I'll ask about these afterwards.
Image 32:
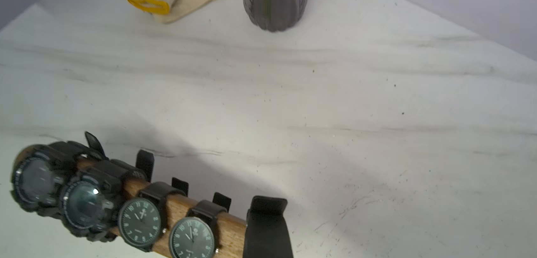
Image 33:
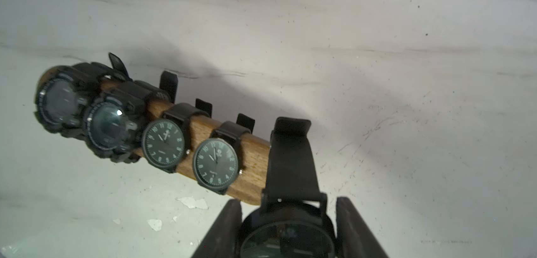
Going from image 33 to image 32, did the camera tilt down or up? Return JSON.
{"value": "up"}
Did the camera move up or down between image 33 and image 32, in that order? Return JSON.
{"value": "up"}
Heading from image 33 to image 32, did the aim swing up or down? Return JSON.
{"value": "up"}
